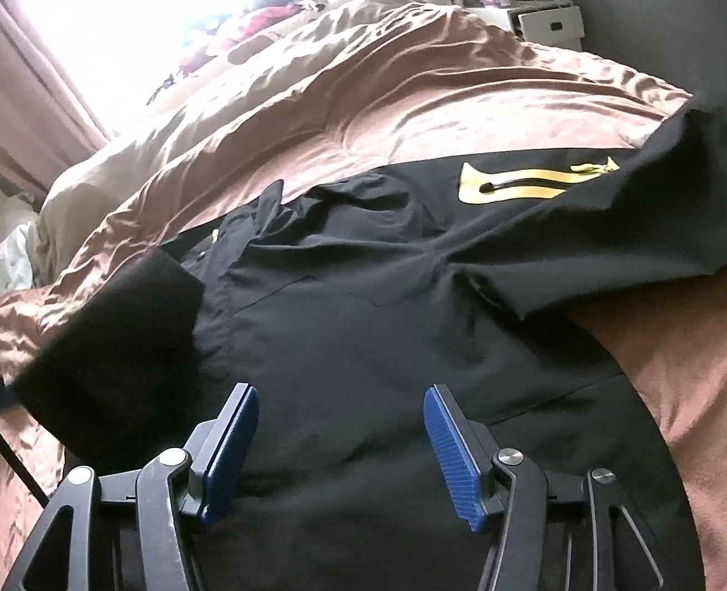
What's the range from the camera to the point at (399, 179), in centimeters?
40.7 centimeters

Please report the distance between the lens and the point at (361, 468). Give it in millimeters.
210 millimeters

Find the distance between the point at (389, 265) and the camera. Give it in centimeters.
32.3 centimeters

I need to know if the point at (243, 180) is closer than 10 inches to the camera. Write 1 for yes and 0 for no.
0

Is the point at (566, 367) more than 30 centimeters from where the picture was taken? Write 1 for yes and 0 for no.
0

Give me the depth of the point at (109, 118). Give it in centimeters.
101.7 centimeters

